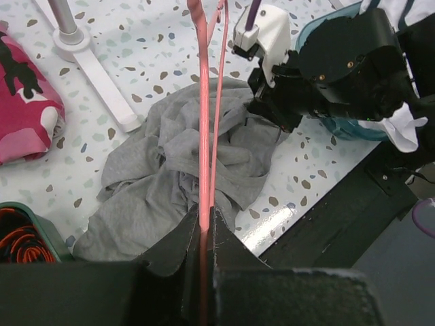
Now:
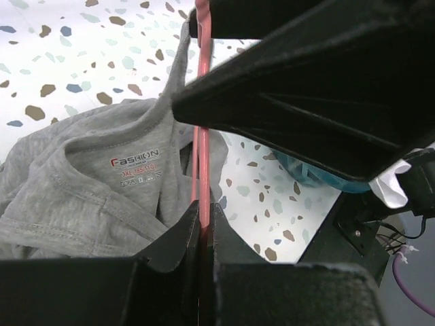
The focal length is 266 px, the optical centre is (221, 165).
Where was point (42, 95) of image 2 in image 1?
[161, 78]
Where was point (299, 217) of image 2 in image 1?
[333, 162]
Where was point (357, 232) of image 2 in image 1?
[385, 176]
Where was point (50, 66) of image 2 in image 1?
[164, 60]
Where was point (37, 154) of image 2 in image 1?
[162, 112]
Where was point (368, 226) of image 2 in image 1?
[397, 173]
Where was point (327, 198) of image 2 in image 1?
[362, 149]
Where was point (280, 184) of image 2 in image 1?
[319, 136]
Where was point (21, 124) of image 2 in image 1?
[152, 96]
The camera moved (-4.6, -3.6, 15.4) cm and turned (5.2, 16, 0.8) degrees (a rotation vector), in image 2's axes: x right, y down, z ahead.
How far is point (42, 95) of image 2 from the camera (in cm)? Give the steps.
Match in image 1: (161, 78)
Lens distortion: small
Corrected for the turn = (161, 78) rotated by (-5.2, -16, -0.8) degrees = (77, 98)
Disparity in x = 77 - 42 = 35 px
Pixels from centre = 77 - 221 = -144 px
Depth = (focal length · move right - pixels from centre · move ahead) / disparity = (266 · (-4.6) - (-144) · 15.4) / 35 = (-1223.6 - (-2217.6)) / 35 = 994 / 35 = 28.4 cm
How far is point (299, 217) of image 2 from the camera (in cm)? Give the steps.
Match in image 1: (333, 162)
Lens distortion: small
Corrected for the turn = (333, 162) rotated by (-5.2, -16, -0.8) degrees = (253, 185)
Disparity in x = 253 - 299 = -46 px
Pixels from centre = 253 - 221 = 32 px
Depth = (focal length · move right - pixels from centre · move ahead) / disparity = (266 · (-4.6) - 32 · 15.4) / (-46) = (-1223.6 - 492.8) / (-46) = -1716.4 / (-46) = 37.3 cm
